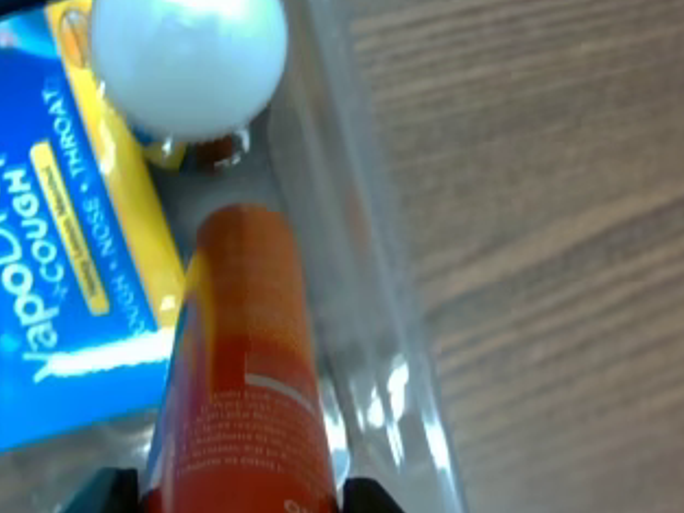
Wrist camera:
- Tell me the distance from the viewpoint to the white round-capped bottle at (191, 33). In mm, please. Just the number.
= 102
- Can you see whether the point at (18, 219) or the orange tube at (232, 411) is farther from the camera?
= point at (18, 219)
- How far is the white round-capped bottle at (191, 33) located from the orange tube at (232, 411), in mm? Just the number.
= 55
